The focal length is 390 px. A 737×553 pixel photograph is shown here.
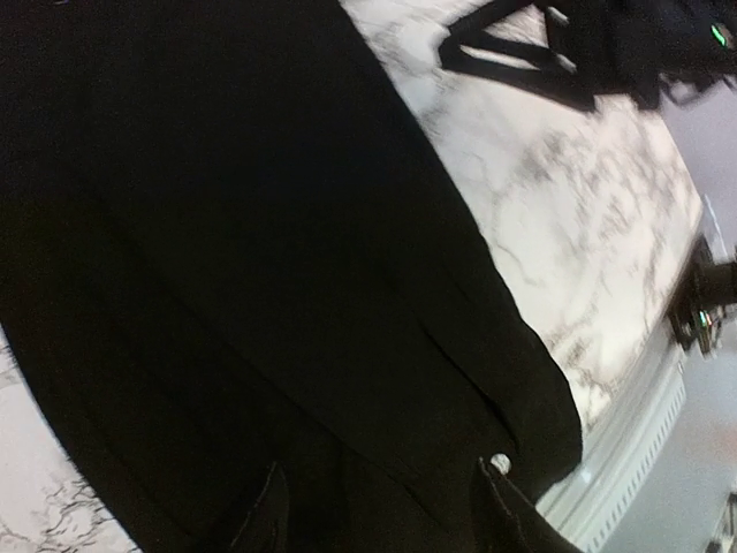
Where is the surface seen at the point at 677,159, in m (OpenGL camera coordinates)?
(0.447, 0.184, -0.435)

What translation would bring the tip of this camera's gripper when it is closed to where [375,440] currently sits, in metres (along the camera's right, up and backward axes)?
(-0.001, -0.029, -0.100)

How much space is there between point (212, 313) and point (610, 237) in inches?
13.18

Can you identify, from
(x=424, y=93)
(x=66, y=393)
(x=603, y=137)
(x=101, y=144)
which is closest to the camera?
(x=66, y=393)

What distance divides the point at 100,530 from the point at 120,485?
36 mm

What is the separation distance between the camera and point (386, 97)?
0.751ft

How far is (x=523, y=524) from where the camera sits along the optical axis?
0.201 feet

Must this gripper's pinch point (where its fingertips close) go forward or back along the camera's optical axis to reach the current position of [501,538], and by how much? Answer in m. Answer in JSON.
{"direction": "back", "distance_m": 0.028}

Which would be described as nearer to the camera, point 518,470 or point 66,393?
point 66,393

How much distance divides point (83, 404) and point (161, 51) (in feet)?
0.644

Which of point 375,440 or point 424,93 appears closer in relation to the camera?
point 375,440

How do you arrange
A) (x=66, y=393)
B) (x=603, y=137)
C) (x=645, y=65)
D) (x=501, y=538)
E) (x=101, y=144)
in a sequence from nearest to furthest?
(x=501, y=538) < (x=645, y=65) < (x=66, y=393) < (x=101, y=144) < (x=603, y=137)

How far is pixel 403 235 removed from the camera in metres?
0.216

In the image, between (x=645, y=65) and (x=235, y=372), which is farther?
(x=235, y=372)

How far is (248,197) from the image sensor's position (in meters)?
0.187

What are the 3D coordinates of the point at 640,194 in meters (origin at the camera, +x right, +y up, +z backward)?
(0.297, 0.101, -0.358)

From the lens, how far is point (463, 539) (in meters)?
0.202

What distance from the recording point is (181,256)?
171 millimetres

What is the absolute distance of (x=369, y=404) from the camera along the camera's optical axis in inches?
7.66

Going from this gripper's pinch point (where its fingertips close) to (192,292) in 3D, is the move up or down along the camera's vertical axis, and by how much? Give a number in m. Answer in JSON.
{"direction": "up", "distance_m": 0.049}

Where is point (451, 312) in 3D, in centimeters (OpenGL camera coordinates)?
(4.3, -1.6, -21.7)

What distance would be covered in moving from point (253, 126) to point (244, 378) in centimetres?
13.2

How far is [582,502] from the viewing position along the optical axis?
0.263 meters

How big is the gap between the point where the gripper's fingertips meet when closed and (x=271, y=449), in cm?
10.0

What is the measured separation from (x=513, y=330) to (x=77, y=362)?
0.779 feet

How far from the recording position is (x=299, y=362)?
185 mm

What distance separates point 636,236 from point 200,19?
42.3 centimetres
